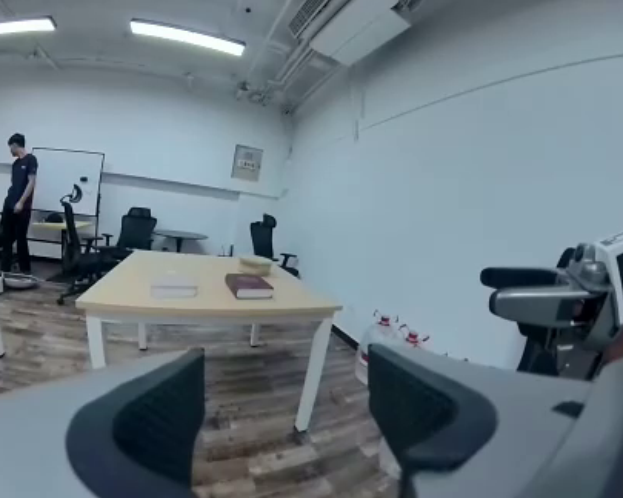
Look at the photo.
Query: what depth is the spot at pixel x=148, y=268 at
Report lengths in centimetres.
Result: 100.6 cm.
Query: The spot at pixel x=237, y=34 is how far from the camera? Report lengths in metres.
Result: It's about 1.974 m away.
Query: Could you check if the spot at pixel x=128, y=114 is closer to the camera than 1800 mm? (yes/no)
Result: No.
